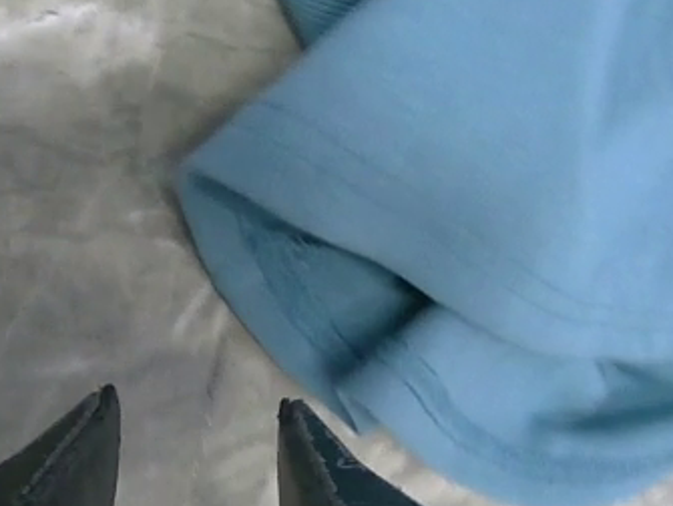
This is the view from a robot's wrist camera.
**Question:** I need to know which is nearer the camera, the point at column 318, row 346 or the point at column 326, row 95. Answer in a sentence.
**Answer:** The nearer one is the point at column 326, row 95.

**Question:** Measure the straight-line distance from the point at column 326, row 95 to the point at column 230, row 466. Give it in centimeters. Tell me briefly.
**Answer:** About 9.4 centimeters, straight-line.

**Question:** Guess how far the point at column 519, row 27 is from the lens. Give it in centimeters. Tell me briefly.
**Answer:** Roughly 17.8 centimeters.

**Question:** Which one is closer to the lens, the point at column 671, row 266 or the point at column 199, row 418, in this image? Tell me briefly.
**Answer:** Should be the point at column 199, row 418.

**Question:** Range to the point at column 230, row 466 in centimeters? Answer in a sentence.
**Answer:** I'd estimate 19.1 centimeters.

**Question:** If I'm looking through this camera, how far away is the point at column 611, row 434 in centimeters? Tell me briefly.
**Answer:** About 26.7 centimeters from the camera.

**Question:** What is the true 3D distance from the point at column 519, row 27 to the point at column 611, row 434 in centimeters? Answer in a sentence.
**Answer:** That's roughly 14.9 centimeters.

